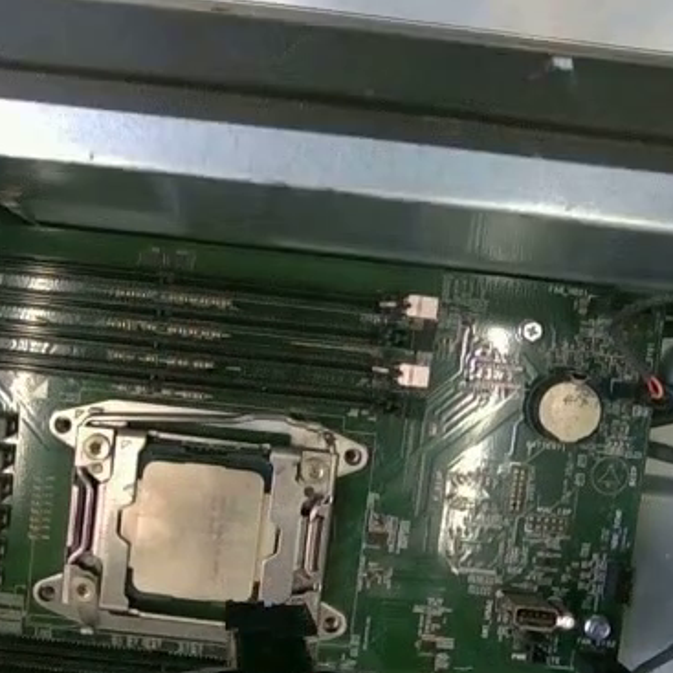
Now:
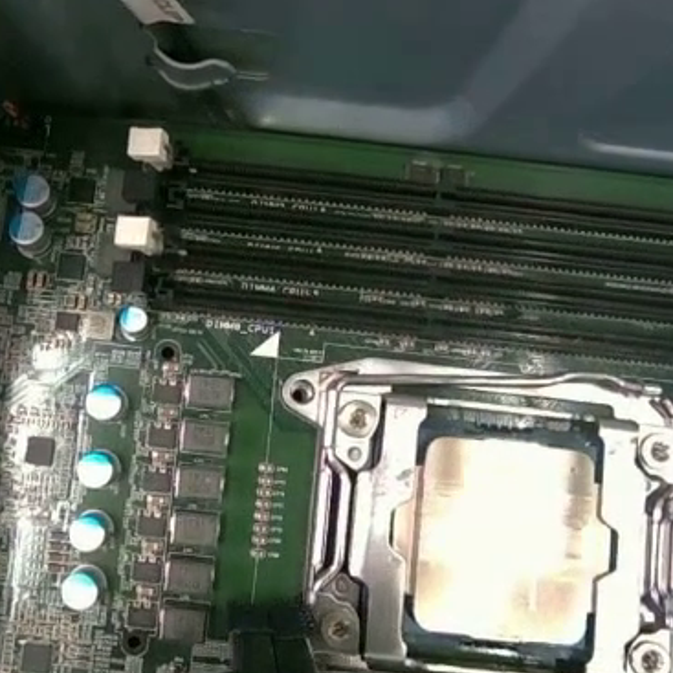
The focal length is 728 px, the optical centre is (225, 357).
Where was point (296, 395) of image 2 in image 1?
[58, 426]
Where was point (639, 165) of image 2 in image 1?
[320, 253]
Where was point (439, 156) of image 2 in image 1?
[169, 243]
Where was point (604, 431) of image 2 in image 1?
[273, 457]
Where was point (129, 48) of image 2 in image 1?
out of view
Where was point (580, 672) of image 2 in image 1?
hidden
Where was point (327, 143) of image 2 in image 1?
[84, 235]
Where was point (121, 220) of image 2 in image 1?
out of view
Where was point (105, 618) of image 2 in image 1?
out of view
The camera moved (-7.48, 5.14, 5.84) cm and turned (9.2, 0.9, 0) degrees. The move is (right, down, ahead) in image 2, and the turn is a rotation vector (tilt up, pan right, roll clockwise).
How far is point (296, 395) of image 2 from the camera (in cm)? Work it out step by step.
Match in image 1: (58, 426)
Lens distortion: small
Corrected for the turn = (58, 426) rotated by (-9.2, -0.9, 0) degrees = (41, 547)
Shift in x = 41 - 296 = -255 px
Pixels from centre = 41 - 225 = -184 px
Depth = (focal length × move right - pixels from centre × move ahead) / shift = (728 × (-7.48) - (-184) × 5.84) / (-255) = (-5445.44 - (-1074.56)) / (-255) = -4370.88 / (-255) = 17.1 cm
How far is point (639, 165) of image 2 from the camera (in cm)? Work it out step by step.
Match in image 1: (320, 253)
Lens distortion: small
Corrected for the turn = (320, 253) rotated by (-9.2, -0.9, 0) degrees = (307, 371)
Shift in x = 307 - 639 = -332 px
Pixels from centre = 307 - 225 = 82 px
Depth = (focal length × move right - pixels from centre × move ahead) / shift = (728 × (-7.48) - 82 × 5.84) / (-332) = (-5445.44 - 478.88) / (-332) = -5924.32 / (-332) = 17.8 cm
